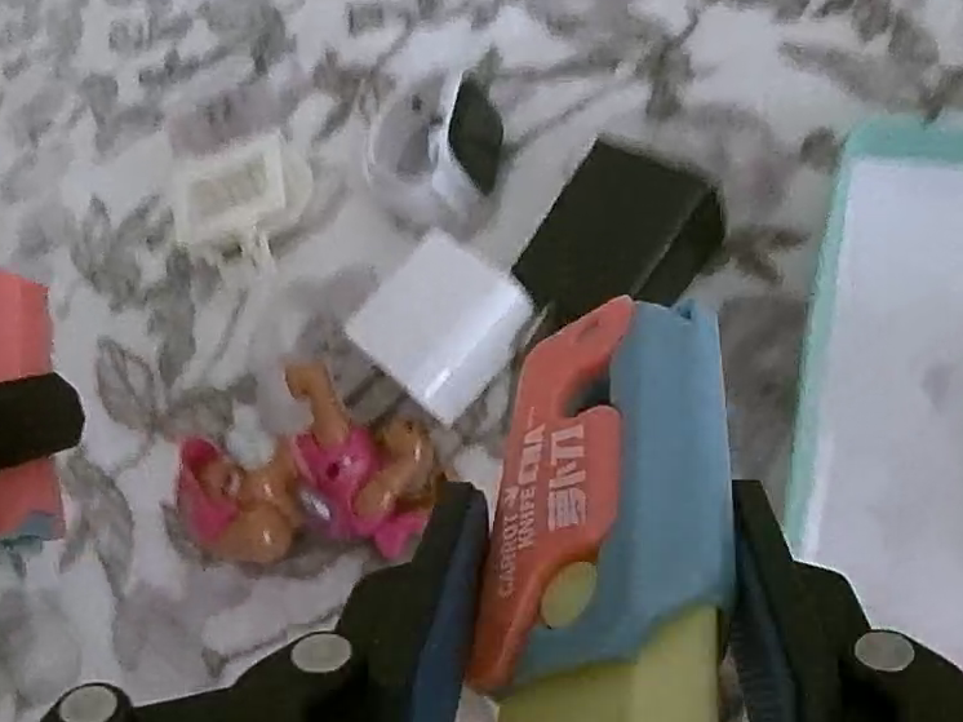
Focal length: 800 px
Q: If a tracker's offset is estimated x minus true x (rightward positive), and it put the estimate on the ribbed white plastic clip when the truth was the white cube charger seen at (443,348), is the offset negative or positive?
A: negative
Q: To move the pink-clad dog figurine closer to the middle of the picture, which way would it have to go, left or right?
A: right
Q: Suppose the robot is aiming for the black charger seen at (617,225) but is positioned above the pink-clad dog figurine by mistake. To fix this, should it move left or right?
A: right
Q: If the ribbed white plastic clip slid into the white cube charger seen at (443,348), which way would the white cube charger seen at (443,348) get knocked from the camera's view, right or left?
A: right
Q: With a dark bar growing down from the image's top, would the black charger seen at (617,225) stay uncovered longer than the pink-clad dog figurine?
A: no
